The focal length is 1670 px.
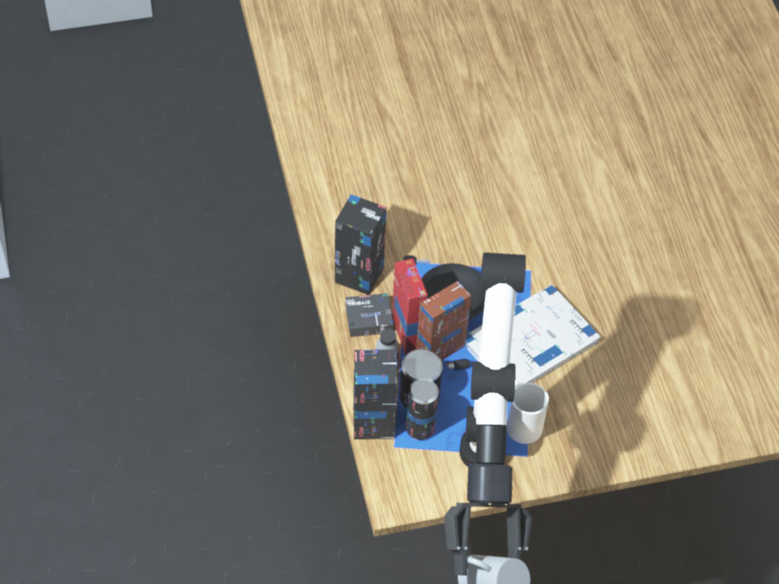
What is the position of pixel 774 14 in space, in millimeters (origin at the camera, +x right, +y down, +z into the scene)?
(858, -618, 3733)

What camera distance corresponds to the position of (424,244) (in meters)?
3.327

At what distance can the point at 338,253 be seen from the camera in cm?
318.3

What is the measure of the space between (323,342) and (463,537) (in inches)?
54.77

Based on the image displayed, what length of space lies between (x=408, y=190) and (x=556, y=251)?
328 millimetres

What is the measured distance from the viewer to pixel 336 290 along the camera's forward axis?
325.4 centimetres

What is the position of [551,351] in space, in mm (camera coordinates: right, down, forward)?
(307, 113, 3162)

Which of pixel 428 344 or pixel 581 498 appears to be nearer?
pixel 428 344

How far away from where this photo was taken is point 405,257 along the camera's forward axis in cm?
330.0

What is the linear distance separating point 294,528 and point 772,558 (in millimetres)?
1059

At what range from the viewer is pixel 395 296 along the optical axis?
3.130 meters

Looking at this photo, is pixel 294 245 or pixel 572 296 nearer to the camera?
pixel 572 296

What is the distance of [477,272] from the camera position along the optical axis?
325.5cm

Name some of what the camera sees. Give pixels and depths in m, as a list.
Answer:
- box [360,244]: 3.130 m

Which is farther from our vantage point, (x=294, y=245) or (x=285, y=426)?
(x=294, y=245)

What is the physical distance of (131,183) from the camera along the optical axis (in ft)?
13.982

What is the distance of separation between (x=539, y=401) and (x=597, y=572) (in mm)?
767

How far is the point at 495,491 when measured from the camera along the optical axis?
2.678 m
